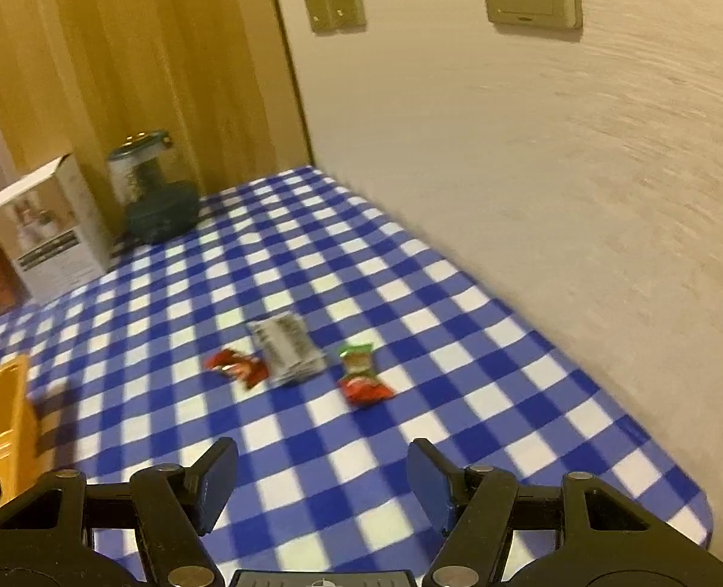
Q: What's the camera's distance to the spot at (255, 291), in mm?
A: 494
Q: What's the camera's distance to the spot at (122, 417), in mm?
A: 360
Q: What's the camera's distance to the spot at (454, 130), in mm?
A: 389
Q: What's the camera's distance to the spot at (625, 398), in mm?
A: 291
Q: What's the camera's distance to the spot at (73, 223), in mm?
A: 549
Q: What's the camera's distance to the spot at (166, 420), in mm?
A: 352
